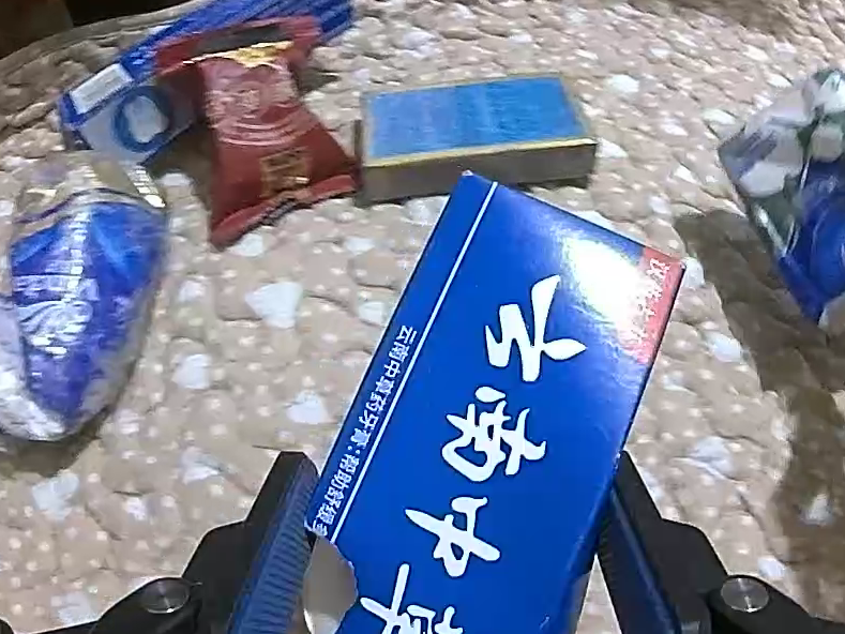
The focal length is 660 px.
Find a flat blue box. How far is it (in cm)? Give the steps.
Position in the image: (471, 137)
Endpoints: (354, 148), (588, 126)
Apparent size = √((588 - 354)² + (148 - 126)²) = 235 px
True size ≈ 8.6 cm
Depth = focal length · true size / apparent size = 660 · 8.6 / 235 = 24.2 cm
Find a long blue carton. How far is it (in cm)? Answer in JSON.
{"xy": [151, 114], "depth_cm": 22.8}
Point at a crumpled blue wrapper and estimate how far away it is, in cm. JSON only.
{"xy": [61, 302], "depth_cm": 17.1}
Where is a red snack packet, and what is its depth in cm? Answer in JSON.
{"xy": [259, 141], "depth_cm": 21.9}
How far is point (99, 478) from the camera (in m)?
0.175
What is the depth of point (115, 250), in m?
0.186
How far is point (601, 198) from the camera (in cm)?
23.9
